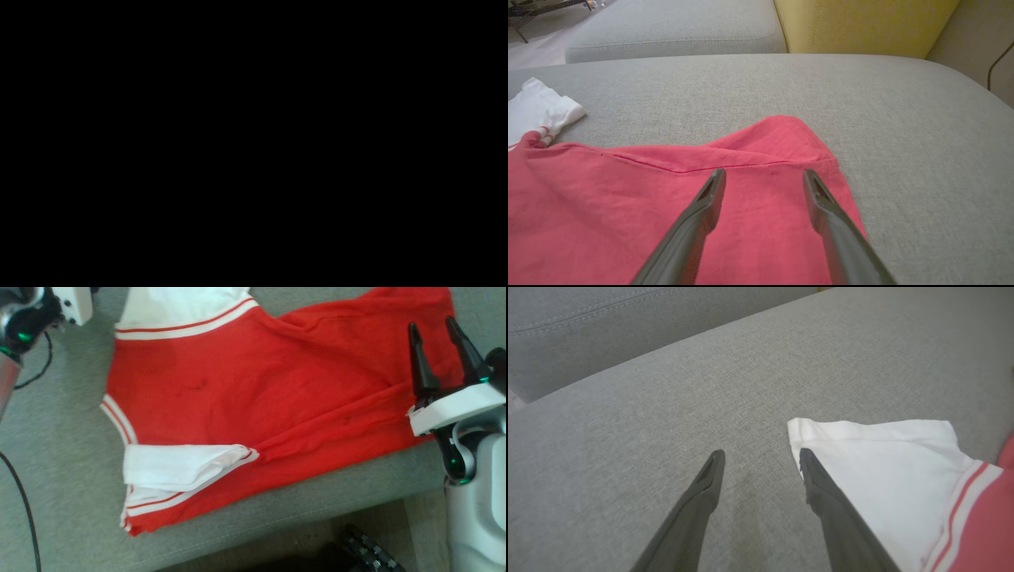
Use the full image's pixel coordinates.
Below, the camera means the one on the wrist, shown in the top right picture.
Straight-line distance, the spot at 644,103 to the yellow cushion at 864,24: 42.1 centimeters.
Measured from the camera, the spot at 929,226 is 13.4 centimeters away.
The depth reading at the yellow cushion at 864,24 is 37.4 centimeters.
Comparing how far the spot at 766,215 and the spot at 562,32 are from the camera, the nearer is the spot at 766,215.
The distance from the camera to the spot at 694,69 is 26.4 centimeters.
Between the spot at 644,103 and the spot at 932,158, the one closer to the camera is the spot at 932,158.
